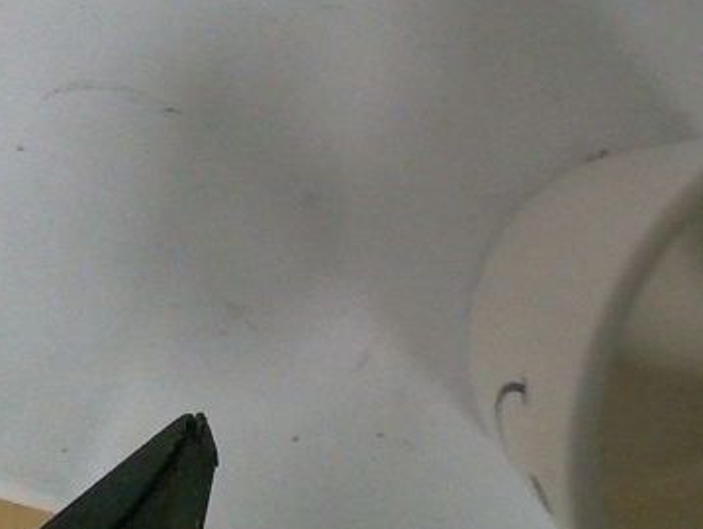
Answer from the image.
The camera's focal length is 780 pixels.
measured depth of the surface at x=570, y=149: 178 millimetres.
lens-to-surface at x=65, y=232 distance: 175 millimetres.
range to the surface at x=702, y=294: 179 millimetres.
lens-to-surface at x=136, y=71 distance: 173 millimetres.
